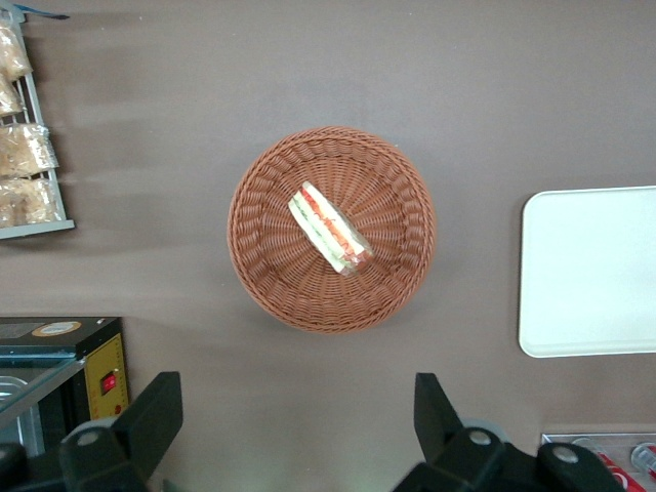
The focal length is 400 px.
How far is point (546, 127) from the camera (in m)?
0.583
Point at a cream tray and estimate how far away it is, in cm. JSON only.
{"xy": [588, 271], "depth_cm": 61.7}
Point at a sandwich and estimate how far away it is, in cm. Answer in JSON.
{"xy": [330, 228], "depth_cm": 51.2}
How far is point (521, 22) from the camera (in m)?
0.560
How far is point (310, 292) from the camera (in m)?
0.617
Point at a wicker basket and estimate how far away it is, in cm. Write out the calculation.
Pixel: (255, 271)
Opposite edges: (228, 229), (435, 229)
Size in the image = 435 − 228 = 207 px
True size ≈ 29.1 cm
Depth = focal length × true size ÷ size in the image = 400 × 29.1 ÷ 207 = 56.2 cm
